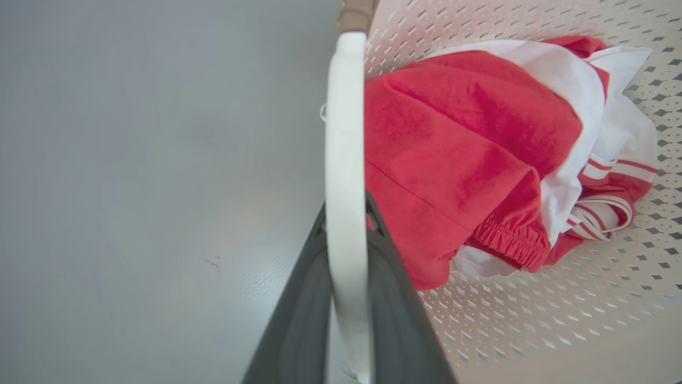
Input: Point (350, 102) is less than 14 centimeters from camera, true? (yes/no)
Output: yes
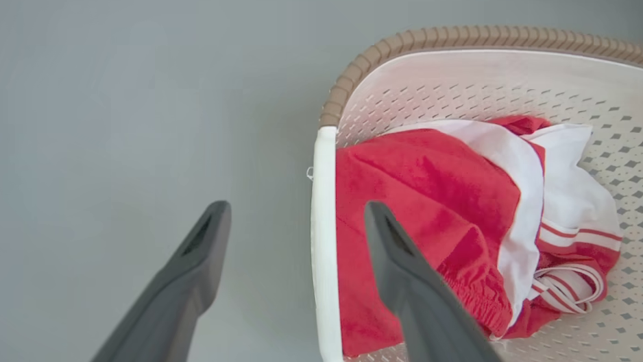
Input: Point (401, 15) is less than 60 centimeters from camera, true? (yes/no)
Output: yes
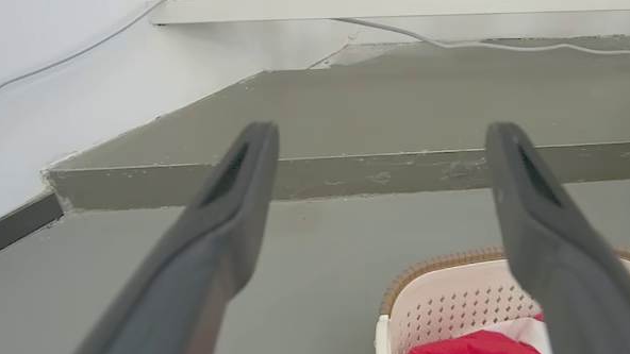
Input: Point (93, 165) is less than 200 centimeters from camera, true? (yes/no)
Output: yes
